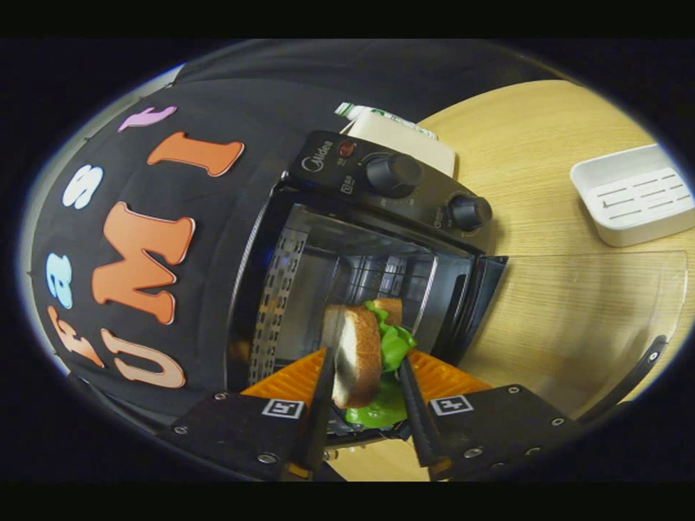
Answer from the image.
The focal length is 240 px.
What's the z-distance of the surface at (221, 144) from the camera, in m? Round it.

0.57 m

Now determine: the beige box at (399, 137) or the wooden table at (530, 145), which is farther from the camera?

The beige box

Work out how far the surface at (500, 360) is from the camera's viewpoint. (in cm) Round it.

14 cm

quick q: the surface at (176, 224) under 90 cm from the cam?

Yep

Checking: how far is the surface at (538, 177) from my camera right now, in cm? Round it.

16 cm

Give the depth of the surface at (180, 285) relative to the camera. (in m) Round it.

0.54 m

